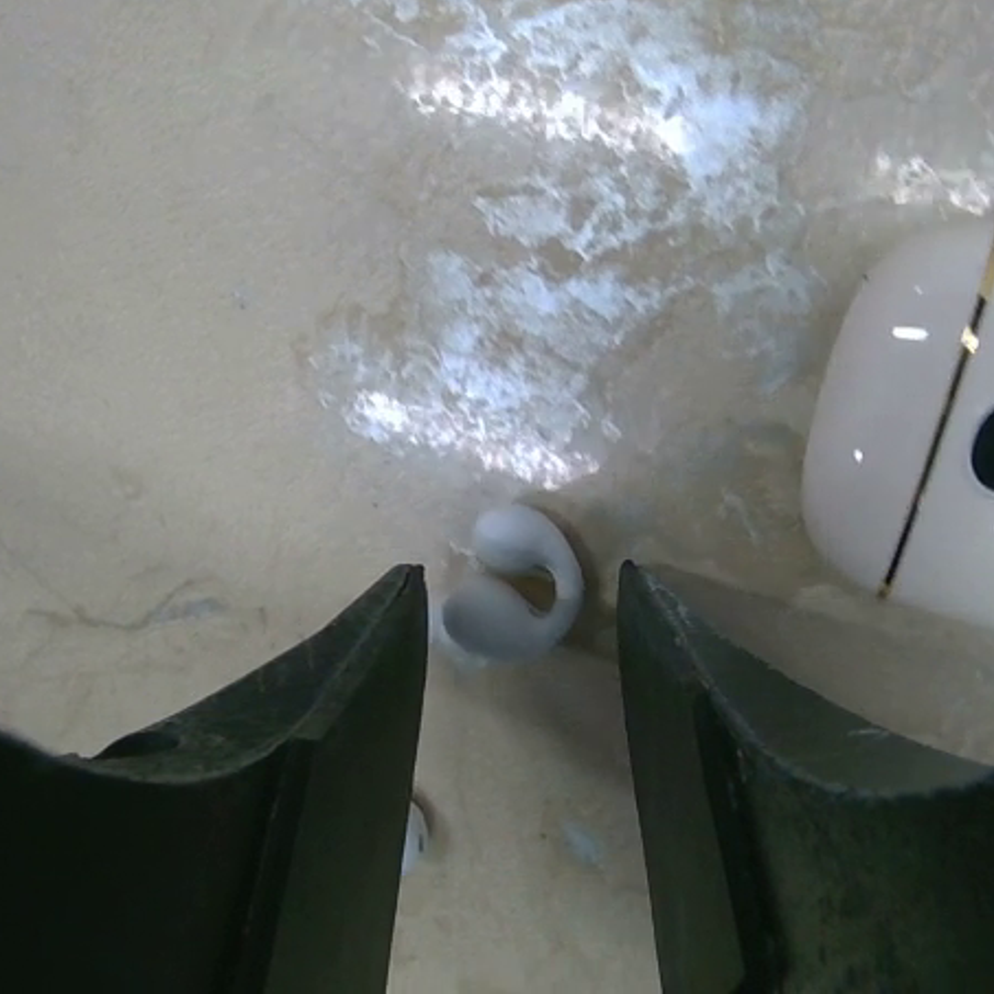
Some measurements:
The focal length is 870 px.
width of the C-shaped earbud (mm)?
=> 21
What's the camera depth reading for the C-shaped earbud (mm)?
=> 156
